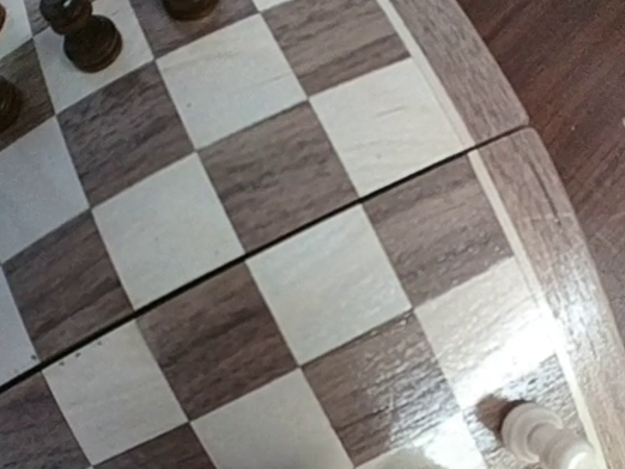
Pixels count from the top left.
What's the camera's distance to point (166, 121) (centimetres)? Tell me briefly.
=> From where the picture was taken, point (166, 121) is about 11.5 cm away.
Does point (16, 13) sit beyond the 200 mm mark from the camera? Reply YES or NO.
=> NO
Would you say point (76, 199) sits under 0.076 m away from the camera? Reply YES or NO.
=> NO
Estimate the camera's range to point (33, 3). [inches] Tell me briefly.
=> Point (33, 3) has a depth from the camera of 4.7 in.
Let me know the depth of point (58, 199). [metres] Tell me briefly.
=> The range from the camera to point (58, 199) is 0.112 m.
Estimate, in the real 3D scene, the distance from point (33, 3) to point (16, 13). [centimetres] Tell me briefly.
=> The direct distance between point (33, 3) and point (16, 13) works out to 0.6 cm.
